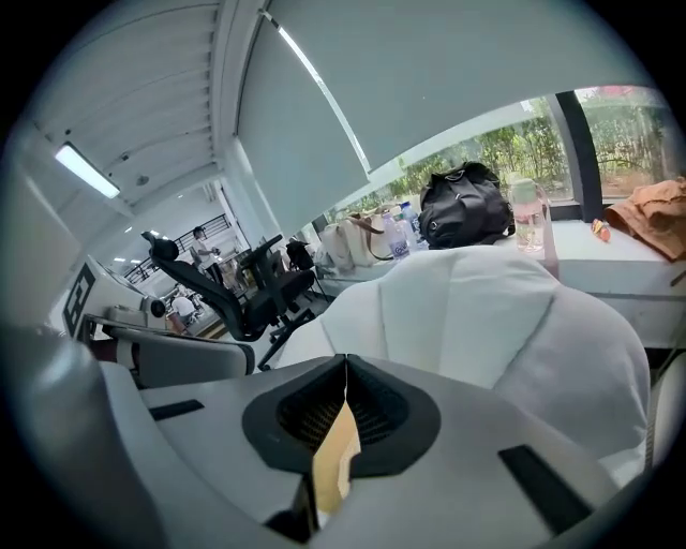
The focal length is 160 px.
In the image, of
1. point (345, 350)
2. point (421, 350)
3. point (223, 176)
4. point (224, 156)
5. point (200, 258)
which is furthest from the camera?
point (200, 258)

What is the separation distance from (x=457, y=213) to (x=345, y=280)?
0.741 meters

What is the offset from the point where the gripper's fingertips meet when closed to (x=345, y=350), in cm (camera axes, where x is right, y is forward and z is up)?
(0.6, 39.0, -18.6)

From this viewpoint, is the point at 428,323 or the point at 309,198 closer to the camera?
the point at 428,323

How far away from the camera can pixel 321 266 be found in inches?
41.71

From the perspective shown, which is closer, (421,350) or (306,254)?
(421,350)

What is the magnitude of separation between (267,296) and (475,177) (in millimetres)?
1105

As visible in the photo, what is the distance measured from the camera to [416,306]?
16.40 inches

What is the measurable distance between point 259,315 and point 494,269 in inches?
37.45

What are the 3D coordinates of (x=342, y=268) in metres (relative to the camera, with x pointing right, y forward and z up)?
(-0.019, 0.886, 0.043)

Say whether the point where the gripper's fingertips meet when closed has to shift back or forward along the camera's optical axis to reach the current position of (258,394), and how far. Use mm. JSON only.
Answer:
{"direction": "back", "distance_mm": 55}

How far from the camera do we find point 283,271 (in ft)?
5.337

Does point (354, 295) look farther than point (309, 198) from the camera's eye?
No

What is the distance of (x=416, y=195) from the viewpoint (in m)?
0.932

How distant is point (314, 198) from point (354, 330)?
1.052 metres

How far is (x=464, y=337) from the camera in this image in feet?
0.957

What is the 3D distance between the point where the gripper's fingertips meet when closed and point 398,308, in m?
0.393

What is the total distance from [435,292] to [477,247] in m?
0.156

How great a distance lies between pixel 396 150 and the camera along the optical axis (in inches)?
22.05

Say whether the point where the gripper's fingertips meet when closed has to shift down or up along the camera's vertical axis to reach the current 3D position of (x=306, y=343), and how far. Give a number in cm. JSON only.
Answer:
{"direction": "down", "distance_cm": 18.1}

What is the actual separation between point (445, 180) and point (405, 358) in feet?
2.250

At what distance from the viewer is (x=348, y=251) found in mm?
821

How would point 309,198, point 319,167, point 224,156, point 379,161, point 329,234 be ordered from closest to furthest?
point 379,161, point 329,234, point 319,167, point 309,198, point 224,156

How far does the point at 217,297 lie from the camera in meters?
0.692

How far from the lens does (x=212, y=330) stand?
88.09 inches

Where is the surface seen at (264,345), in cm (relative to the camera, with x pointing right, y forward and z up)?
(-75.2, 133.1, -63.9)

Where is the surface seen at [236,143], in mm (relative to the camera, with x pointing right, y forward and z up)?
(-1590, 1678, 1938)
